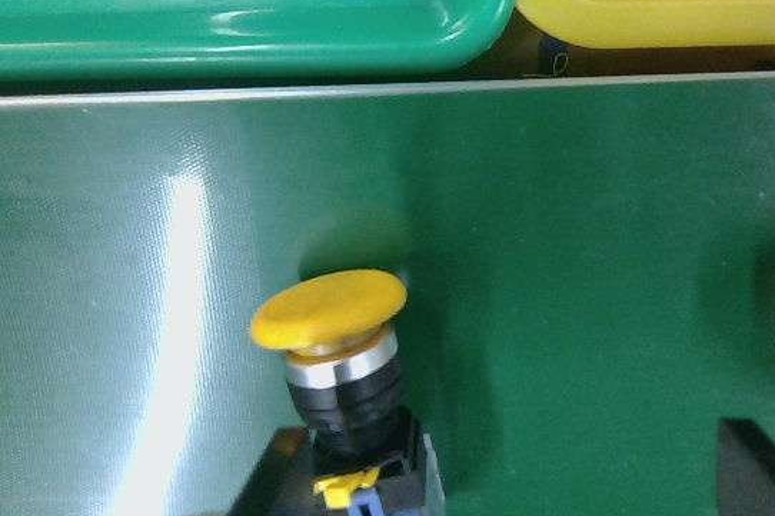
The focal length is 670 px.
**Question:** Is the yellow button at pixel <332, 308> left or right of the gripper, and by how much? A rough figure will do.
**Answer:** 4 cm to the left

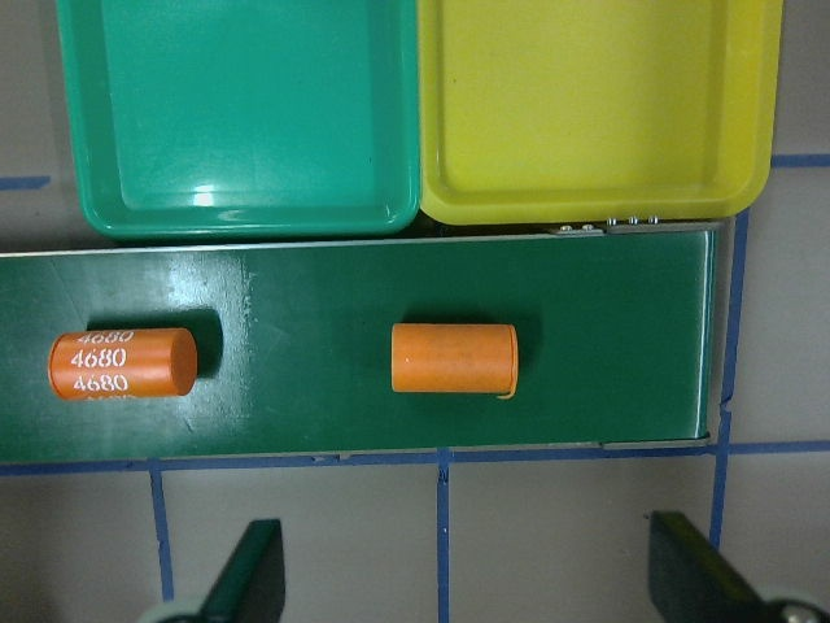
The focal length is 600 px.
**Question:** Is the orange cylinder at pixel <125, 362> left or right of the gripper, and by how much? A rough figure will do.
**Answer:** 20 cm to the left

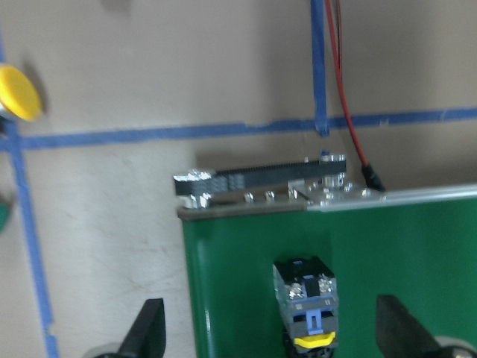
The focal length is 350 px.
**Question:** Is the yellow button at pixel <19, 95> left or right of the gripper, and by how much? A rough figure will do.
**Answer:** 17 cm to the left

